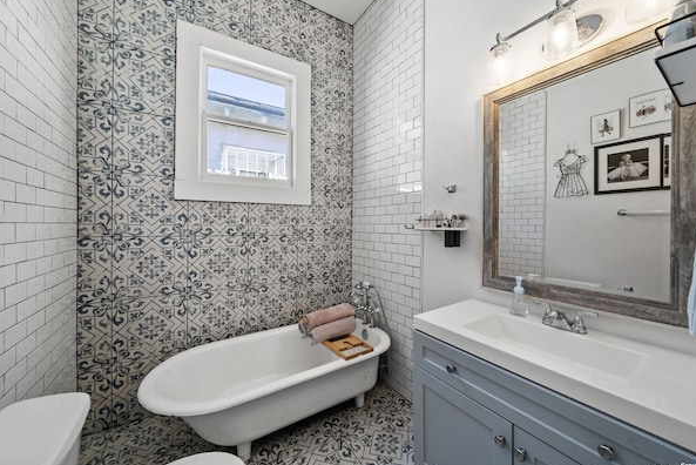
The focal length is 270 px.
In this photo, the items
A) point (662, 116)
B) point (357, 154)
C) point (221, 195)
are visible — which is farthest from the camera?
point (357, 154)

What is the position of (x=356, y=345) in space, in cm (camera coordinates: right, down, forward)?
(7, 85, 205)

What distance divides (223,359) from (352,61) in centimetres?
286

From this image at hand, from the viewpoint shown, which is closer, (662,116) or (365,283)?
(662,116)

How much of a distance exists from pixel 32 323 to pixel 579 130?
2533 mm

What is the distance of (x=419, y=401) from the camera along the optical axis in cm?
130

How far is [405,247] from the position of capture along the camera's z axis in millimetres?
2097

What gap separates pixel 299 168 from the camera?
2.39 meters

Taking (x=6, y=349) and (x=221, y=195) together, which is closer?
(x=6, y=349)

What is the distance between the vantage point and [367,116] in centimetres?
247

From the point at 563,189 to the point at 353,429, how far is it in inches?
73.6

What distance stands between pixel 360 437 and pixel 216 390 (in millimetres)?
1024

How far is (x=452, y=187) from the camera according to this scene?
167 cm

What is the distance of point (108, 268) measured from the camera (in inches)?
70.7

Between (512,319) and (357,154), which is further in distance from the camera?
(357,154)

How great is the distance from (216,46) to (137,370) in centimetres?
239

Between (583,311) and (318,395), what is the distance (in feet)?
4.91

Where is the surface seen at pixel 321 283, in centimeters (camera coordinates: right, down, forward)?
(-24, 47, 254)

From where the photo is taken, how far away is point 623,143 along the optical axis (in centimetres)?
103

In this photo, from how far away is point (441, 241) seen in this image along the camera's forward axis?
5.86ft

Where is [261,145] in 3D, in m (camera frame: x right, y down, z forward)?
(-0.74, -0.76, 2.34)

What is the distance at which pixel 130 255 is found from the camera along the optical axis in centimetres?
185

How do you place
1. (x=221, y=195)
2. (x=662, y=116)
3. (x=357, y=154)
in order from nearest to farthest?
(x=662, y=116), (x=221, y=195), (x=357, y=154)
